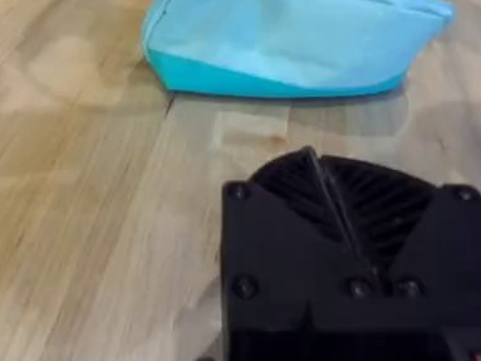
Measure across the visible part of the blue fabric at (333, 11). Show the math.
Actual size ≈ 21.8 cm
Edges: (150, 11), (453, 11)
Size in pixels = 453 − 150 = 303 px
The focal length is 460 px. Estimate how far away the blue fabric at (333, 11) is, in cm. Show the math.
Distance = focal length × actual size ÷ size in pixels = 460 × 21.8 ÷ 303 = 33.1 cm
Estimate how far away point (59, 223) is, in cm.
26.5
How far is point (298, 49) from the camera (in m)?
0.342
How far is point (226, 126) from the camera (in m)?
0.348
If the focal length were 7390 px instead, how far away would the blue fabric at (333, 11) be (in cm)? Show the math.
Distance = focal length × actual size ÷ size in pixels = 7390 × 21.8 ÷ 303 = 531.7 cm
